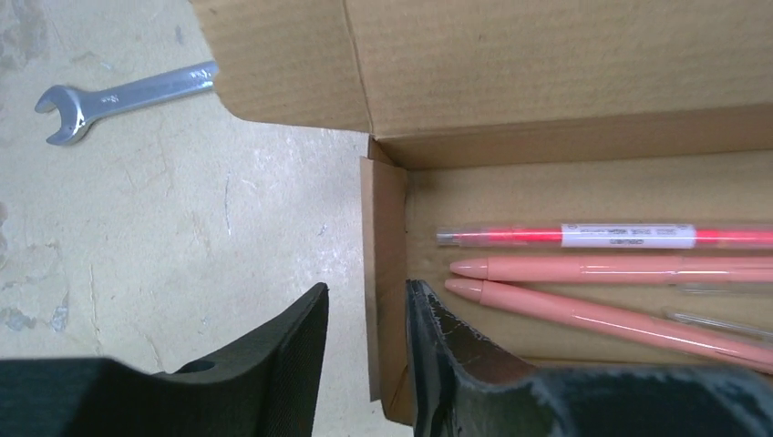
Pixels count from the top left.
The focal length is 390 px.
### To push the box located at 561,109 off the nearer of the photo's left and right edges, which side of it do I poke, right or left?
left

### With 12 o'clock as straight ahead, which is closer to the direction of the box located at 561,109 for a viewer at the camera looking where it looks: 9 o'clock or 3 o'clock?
3 o'clock

